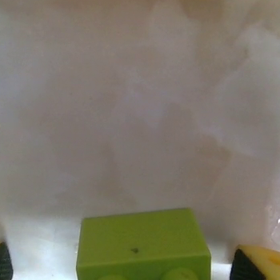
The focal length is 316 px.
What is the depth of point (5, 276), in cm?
9.2
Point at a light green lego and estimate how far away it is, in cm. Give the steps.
Pixel: (142, 269)
Edges: (77, 271), (210, 271)
Size in pixels = 210 - 77 = 133 px
Real size ≈ 3.1 cm
Depth = focal length × real size / size in pixels = 316 × 3.1 / 133 = 7.4 cm
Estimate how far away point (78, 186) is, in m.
0.09
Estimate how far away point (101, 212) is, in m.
0.09
